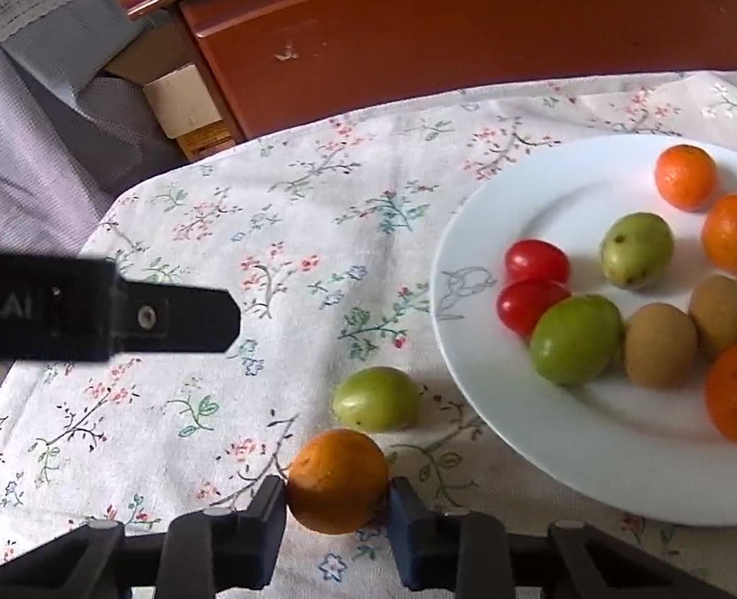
> Point to a small orange. Answer in JSON.
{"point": [338, 481]}
> Compute the depth difference, the surface at (60, 449) minus the surface at (403, 591). I need it in meters. Answer in JSON.
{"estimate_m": 0.090}
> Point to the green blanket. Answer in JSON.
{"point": null}
> Straight-line distance, the surface at (474, 453) to the surface at (688, 29)? I need it in meters. Answer in JSON.
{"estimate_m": 0.306}
